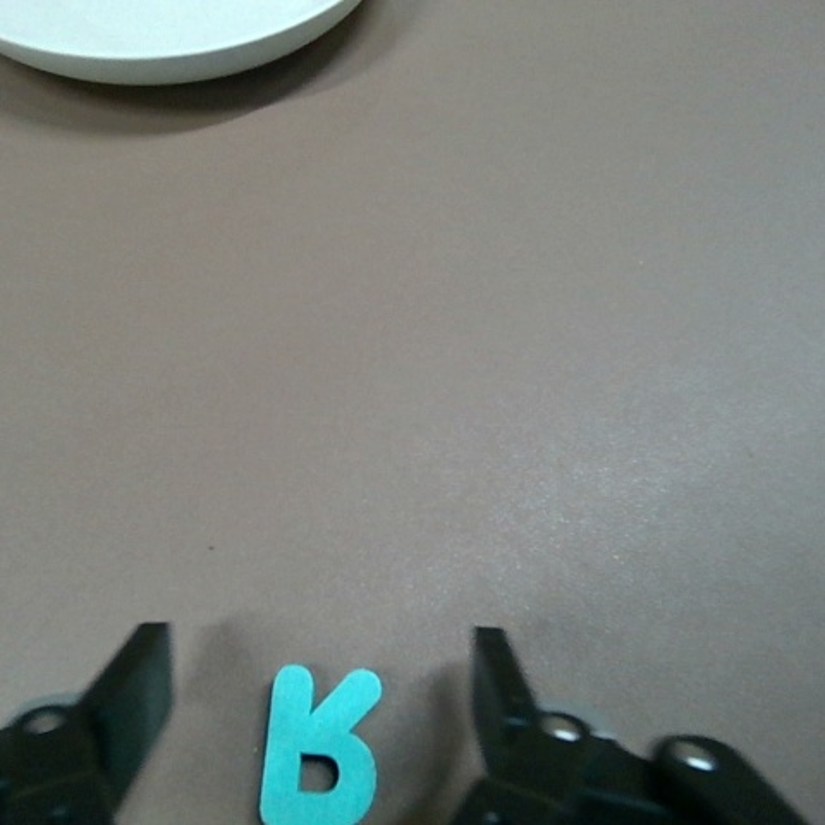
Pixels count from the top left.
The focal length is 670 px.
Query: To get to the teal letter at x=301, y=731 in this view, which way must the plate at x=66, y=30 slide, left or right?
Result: Right.
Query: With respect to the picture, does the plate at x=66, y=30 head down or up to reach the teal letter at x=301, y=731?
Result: Down.
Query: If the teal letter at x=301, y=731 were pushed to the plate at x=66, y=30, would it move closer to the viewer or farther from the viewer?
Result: Farther.
